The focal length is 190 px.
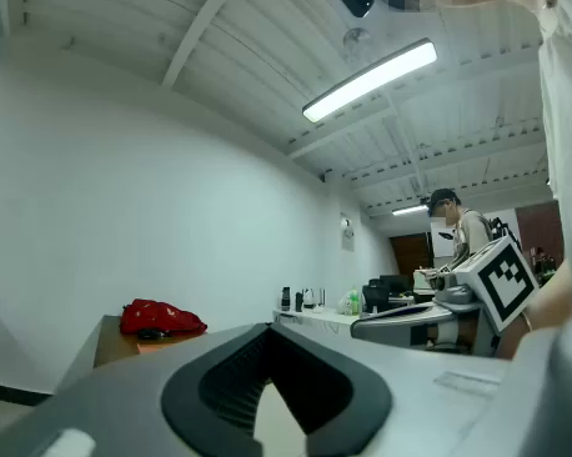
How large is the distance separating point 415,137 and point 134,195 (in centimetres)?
320.3

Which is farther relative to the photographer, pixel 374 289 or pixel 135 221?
pixel 374 289

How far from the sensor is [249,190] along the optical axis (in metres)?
1.879

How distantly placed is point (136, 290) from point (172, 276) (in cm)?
27.4

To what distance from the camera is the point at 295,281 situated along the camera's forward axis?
2.185 meters

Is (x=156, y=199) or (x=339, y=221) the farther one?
(x=339, y=221)

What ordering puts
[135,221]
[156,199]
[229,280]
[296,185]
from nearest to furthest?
[135,221]
[156,199]
[229,280]
[296,185]

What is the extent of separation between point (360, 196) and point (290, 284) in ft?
9.363

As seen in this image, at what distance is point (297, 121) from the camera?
2.104 metres

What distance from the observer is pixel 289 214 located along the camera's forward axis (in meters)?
2.293

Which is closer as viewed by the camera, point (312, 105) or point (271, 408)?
point (271, 408)

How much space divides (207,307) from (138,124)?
1.582 meters

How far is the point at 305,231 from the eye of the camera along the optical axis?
248.9cm

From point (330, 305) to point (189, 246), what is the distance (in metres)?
2.021

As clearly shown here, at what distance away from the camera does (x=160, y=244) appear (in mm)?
1162

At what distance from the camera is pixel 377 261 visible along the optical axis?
4293 mm

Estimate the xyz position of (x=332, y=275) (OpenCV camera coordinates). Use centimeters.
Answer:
(66.9, 65.7, 261.1)

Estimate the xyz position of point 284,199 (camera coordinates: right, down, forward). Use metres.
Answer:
(-0.020, -0.357, 2.273)

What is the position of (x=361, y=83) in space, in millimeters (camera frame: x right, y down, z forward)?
(594, -1091, 1204)

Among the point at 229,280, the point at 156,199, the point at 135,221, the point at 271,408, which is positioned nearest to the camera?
the point at 271,408

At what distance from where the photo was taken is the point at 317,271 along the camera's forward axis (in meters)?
2.564

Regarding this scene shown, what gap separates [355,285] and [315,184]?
1.759 m

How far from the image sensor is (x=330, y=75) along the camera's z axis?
1.505 meters
